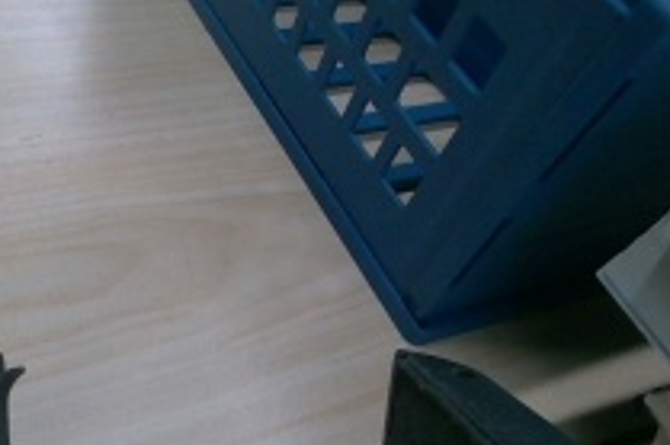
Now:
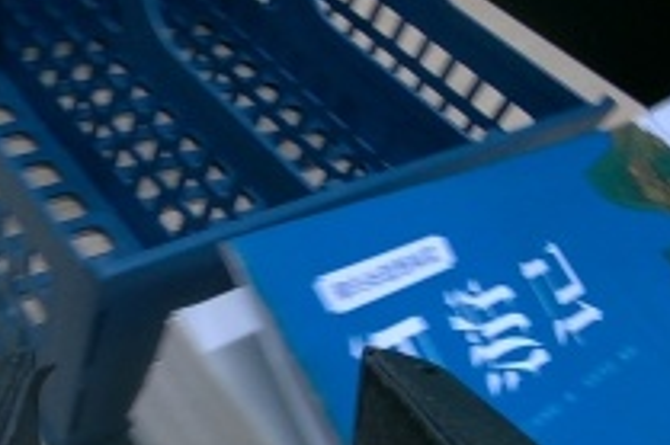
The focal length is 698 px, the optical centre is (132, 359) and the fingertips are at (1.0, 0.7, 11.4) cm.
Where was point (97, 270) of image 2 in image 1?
[660, 8]
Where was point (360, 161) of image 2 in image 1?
out of view
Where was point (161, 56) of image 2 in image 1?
out of view
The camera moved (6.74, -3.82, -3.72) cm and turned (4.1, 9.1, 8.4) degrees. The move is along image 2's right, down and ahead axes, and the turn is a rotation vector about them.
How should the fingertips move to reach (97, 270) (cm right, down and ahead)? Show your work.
Match in image 1: (660, 8)
Lens distortion: small
Corrected for the turn = (660, 8) rotated by (-4.1, -9.1, -8.4) degrees = (445, 40)
Disparity in x = 445 - 97 = 348 px
Pixels from centre = 445 - 132 = 313 px
Depth = (focal length * move right - pixels from centre * move ahead) / disparity = (698 * 6.74 - 313 * (-3.72)) / 348 = (4704.52 - (-1164.36)) / 348 = 5868.88 / 348 = 16.9 cm
Right of the camera = (x - centre x) * depth / focal length = (97 - 132) * 16.9 / 698 = -0.8 cm
Down from the camera = (y - centre y) * depth / focal length = (270 - 359) * 16.9 / 698 = -2.2 cm
From the fingertips = (right, down, depth) - fingertips = (-0.8, -2.2, 16.9) - (1.0, 0.7, 11.4) = (-1.8, -2.9, 5.5) cm
Would closing now pinch that exact spot? no
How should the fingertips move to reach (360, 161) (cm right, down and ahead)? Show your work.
Match in image 1: out of view, so can't triangulate
Depth ≈ 29.7 cm
Right of the camera = (x - centre x) * depth / focal length = (360 - 132) * 29.7 / 698 = 9.7 cm
Down from the camera = (y - centre y) * depth / focal length = (161 - 359) * 29.7 / 698 = -8.4 cm
From the fingertips = (right, down, depth) - fingertips = (9.7, -8.4, 29.7) - (1.0, 0.7, 11.4) = (8.7, -9.1, 18.3) cm
Would closing now pinch that exact spot? no
